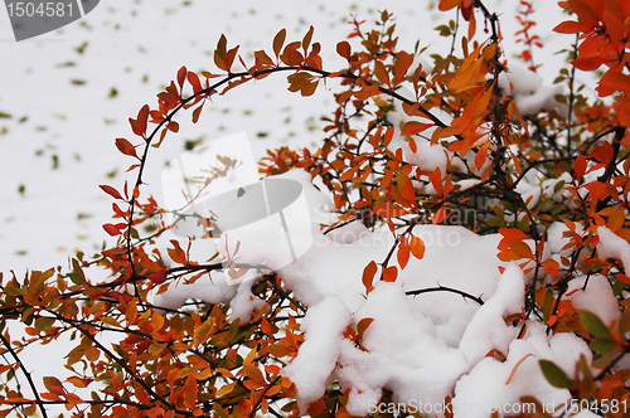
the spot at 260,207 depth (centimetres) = 64.2
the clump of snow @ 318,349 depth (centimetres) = 38.8
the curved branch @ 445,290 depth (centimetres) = 44.3
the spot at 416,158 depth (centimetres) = 53.5
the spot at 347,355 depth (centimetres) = 40.5
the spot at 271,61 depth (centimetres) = 44.7
